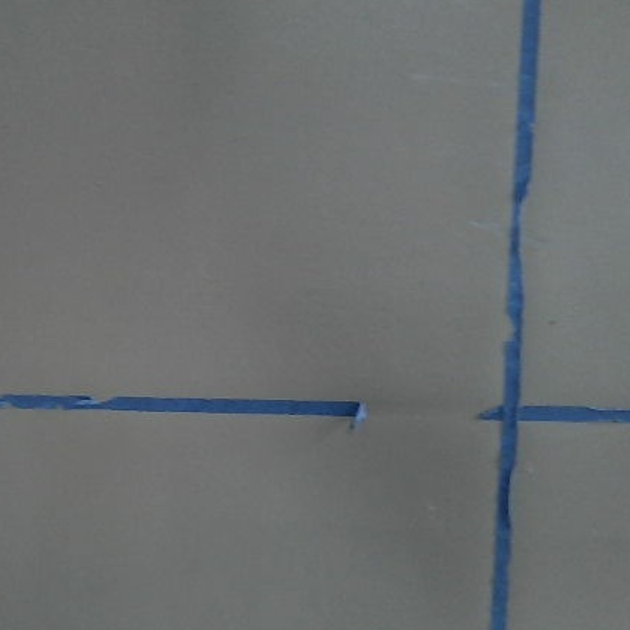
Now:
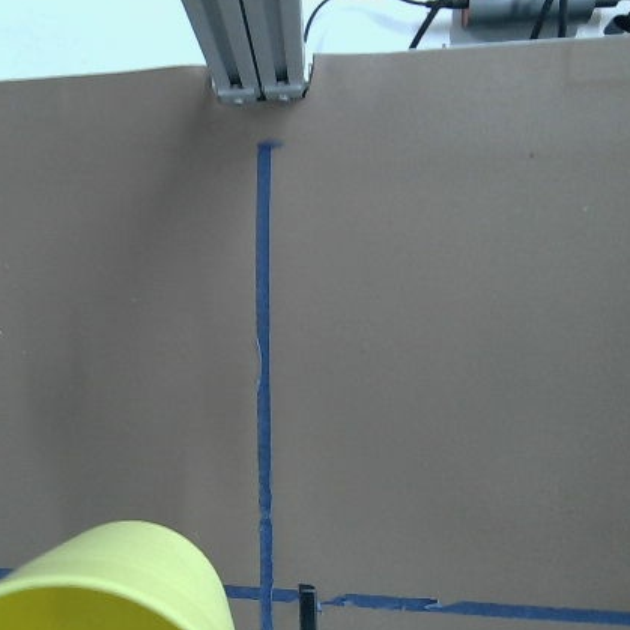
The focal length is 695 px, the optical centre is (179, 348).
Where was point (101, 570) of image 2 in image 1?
out of view
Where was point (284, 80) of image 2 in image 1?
out of view
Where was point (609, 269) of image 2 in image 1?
[256, 19]
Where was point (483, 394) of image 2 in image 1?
[130, 170]
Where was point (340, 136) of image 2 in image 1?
out of view
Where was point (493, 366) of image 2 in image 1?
[140, 136]
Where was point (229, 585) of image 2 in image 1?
out of view
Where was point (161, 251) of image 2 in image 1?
out of view
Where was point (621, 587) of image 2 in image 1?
[272, 373]
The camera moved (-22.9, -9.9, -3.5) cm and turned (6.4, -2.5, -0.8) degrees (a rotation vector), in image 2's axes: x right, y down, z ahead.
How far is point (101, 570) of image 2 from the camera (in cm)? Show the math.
Same point in image 1: out of view, so can't triangulate
Depth: about 16.6 cm
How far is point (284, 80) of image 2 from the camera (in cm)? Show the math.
Same point in image 1: out of view, so can't triangulate
Depth: about 48.9 cm
